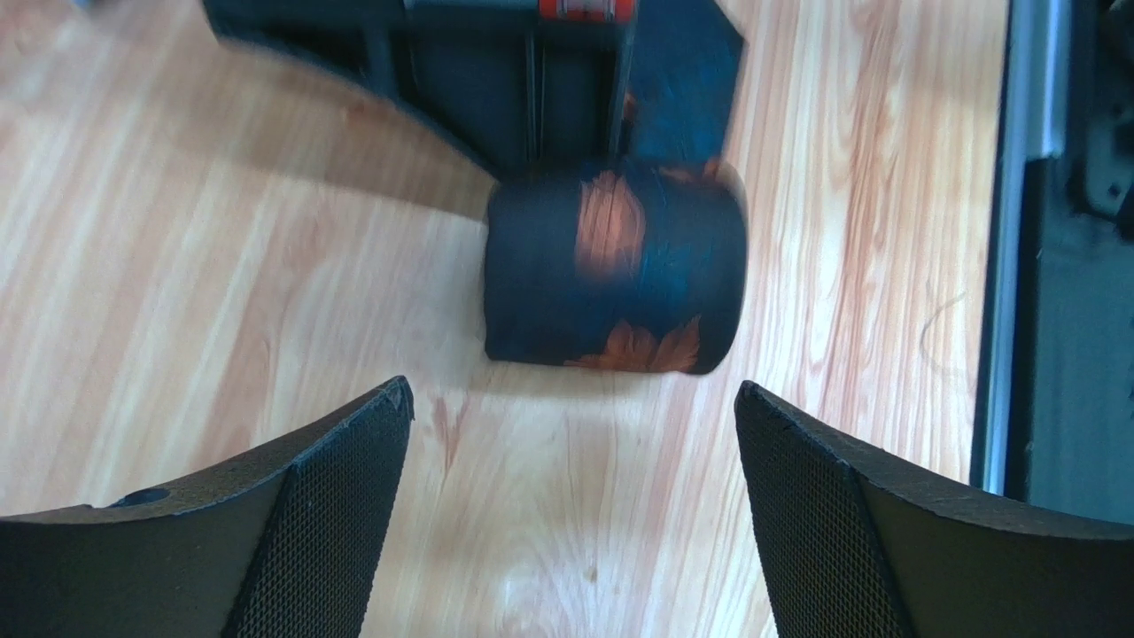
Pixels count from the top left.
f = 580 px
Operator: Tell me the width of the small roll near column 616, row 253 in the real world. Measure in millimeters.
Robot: 66
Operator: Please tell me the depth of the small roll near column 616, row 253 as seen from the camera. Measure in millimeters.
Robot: 143
